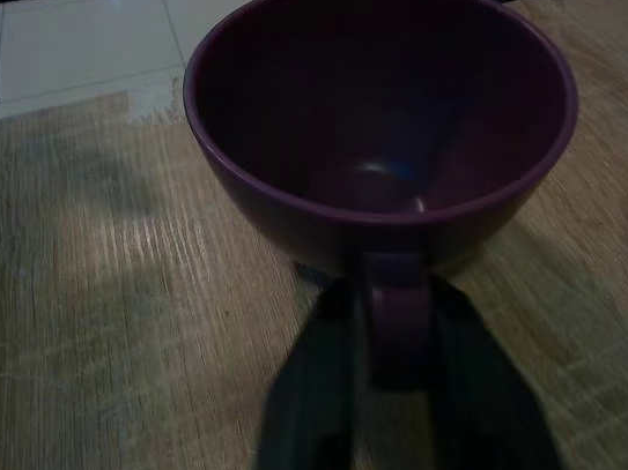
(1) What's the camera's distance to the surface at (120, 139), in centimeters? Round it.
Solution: 22 centimeters.
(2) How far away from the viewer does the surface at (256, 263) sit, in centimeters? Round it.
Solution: 18 centimeters.
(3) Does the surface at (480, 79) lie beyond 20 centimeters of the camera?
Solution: No.
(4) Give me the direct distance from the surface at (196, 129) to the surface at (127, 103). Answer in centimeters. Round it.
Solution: 16 centimeters.
